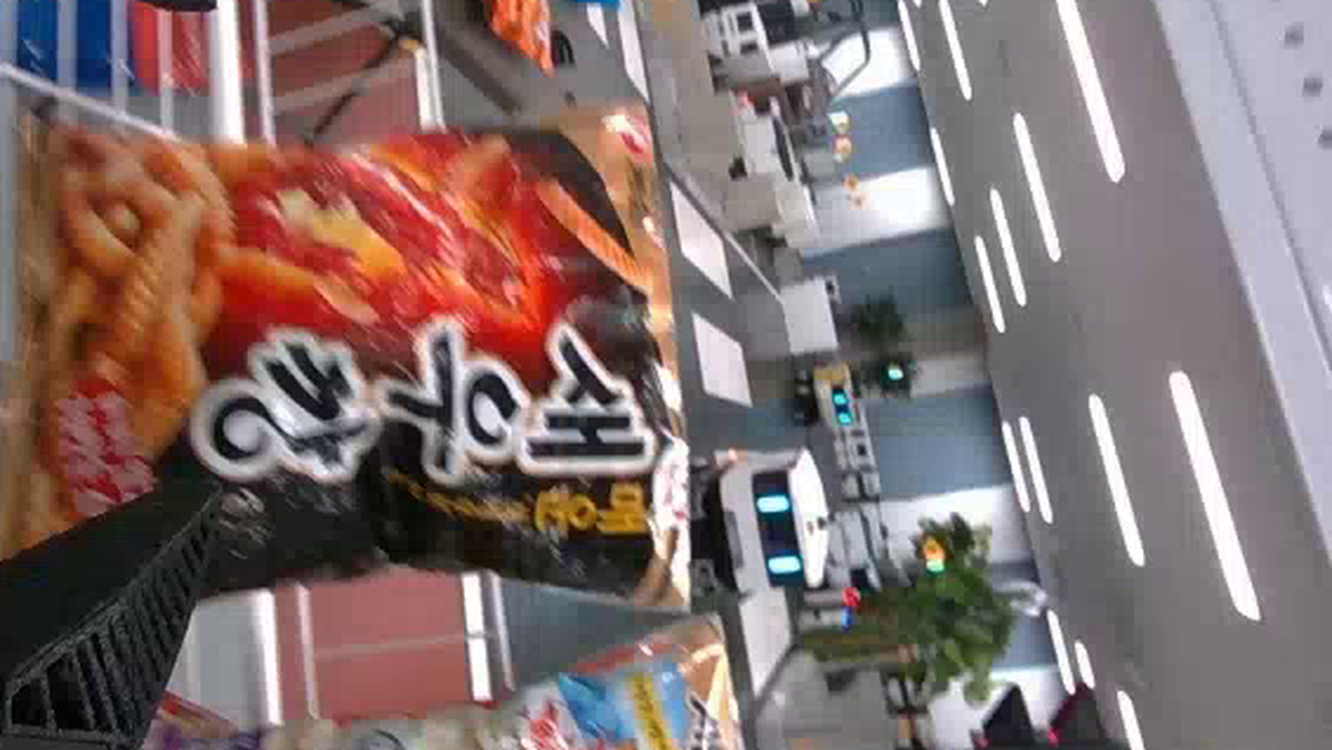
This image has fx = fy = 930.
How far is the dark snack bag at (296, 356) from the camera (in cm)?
27.5
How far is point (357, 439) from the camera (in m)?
0.251
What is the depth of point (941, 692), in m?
6.330
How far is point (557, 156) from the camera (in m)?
0.310
